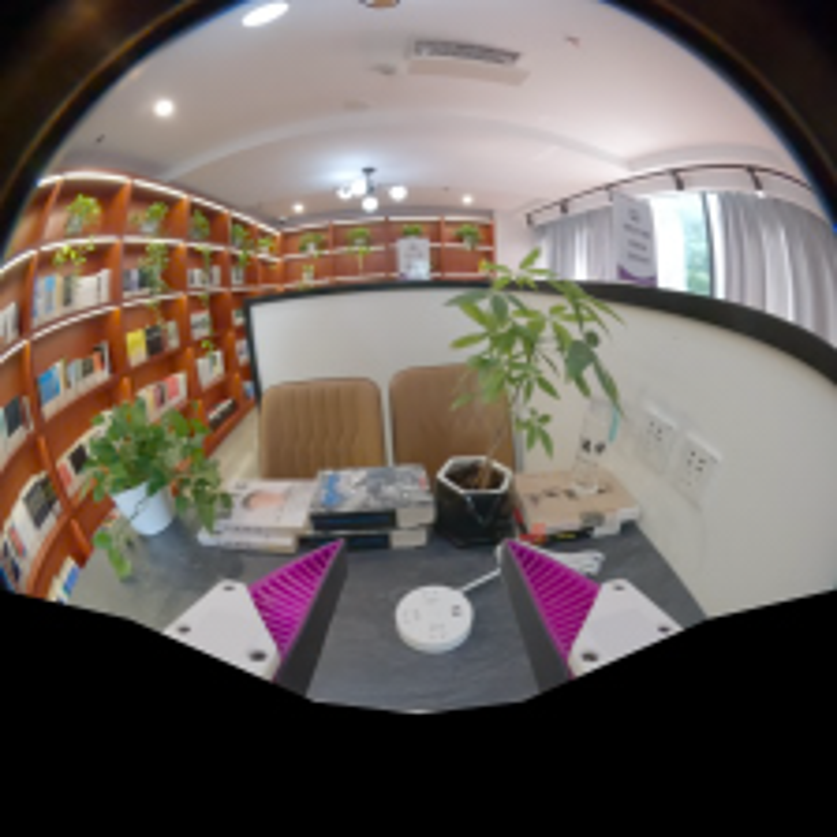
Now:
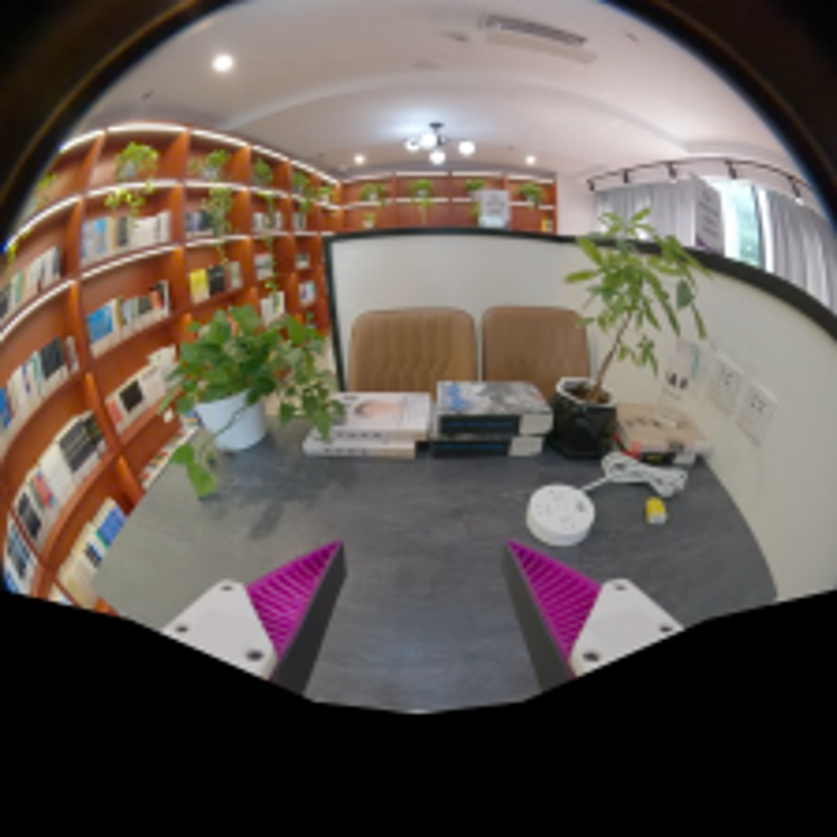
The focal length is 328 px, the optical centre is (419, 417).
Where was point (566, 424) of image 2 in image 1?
[454, 511]
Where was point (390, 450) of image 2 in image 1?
[271, 544]
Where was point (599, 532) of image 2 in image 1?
[482, 634]
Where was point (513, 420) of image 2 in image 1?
[389, 514]
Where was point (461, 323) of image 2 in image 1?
[366, 393]
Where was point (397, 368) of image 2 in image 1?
[306, 441]
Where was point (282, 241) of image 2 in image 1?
[218, 297]
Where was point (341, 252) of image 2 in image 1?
[261, 315]
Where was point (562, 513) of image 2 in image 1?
[433, 620]
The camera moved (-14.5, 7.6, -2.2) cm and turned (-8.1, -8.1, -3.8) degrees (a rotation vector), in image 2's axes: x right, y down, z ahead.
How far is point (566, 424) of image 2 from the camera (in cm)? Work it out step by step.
Same point in image 1: (454, 511)
Lens distortion: too large to triangulate
Depth by eye ~ 54.0 cm
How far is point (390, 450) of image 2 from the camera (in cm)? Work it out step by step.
Same point in image 1: (271, 544)
Lens distortion: too large to triangulate
Depth by eye ~ 58.2 cm
